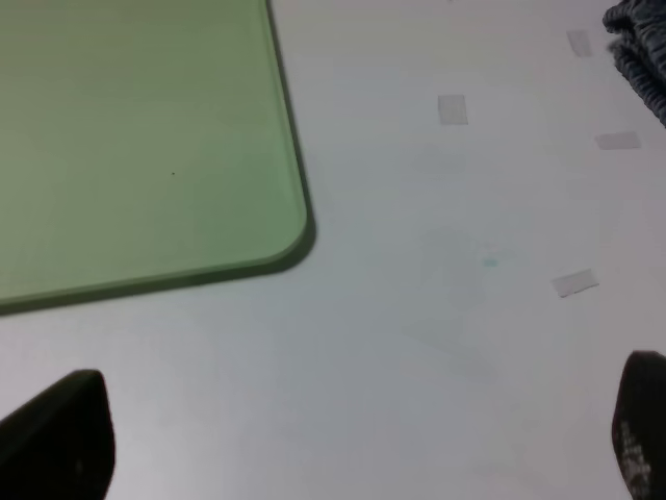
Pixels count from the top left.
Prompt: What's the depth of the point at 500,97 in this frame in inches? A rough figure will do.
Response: 19 in

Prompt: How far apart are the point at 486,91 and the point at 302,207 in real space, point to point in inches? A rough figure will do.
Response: 7 in

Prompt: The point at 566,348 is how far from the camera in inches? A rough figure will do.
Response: 15 in

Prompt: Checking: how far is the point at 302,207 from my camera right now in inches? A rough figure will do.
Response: 17 in

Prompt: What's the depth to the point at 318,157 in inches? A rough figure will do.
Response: 18 in

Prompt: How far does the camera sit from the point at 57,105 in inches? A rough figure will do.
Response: 19 in

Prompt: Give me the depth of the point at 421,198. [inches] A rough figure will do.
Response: 17 in

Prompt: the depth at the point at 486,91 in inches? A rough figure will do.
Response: 19 in

